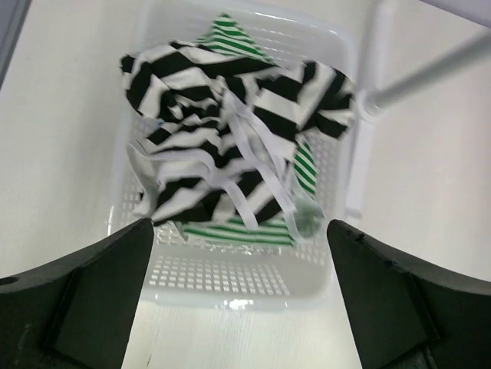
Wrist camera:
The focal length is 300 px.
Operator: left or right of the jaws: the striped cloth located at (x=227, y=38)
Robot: Left
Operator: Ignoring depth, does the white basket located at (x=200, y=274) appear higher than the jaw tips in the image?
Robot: No
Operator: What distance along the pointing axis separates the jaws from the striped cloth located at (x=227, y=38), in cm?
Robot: About 27.6 cm
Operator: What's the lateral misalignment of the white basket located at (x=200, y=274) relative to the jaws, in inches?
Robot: 2.2 in to the left
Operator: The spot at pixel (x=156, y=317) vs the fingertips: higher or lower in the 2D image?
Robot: Lower
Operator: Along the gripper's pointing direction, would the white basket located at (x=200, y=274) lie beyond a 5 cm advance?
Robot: Yes
